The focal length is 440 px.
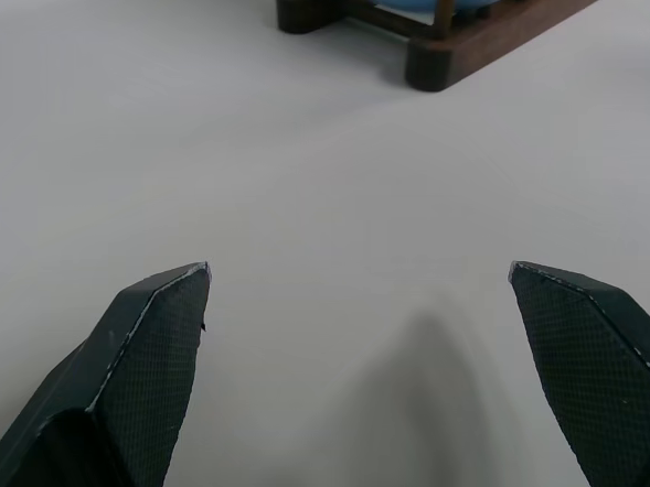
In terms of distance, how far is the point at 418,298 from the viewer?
0.130 meters

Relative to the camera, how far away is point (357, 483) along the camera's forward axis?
0.312ft

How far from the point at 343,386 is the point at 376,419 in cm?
1.1

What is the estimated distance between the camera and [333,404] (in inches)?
4.21

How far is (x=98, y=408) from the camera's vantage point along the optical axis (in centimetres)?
5.6

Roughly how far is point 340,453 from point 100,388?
6.1cm

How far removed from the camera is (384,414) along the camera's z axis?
4.17 inches

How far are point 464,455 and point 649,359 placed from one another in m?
0.052

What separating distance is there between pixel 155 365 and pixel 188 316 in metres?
0.017

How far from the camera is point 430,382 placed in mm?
112

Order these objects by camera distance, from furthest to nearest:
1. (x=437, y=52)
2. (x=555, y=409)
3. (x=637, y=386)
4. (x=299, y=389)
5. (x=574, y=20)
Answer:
(x=574, y=20) > (x=437, y=52) > (x=299, y=389) > (x=555, y=409) > (x=637, y=386)

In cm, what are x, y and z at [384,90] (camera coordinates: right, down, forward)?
(3.1, -7.9, 22.2)

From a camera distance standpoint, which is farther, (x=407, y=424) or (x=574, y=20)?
(x=574, y=20)

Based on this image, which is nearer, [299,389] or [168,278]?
[168,278]

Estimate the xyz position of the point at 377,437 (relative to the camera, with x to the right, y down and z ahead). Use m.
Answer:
(0.012, 0.046, 0.102)

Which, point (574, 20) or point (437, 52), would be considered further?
point (574, 20)

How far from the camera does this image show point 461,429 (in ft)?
0.339

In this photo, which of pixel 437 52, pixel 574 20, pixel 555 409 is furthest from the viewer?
pixel 574 20

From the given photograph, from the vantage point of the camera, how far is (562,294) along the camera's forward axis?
0.082 meters

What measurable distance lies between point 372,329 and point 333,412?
0.026 meters

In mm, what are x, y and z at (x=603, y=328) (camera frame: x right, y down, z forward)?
(45, 14, 70)

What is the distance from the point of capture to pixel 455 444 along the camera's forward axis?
10.1 centimetres

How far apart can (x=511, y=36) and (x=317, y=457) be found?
246 millimetres
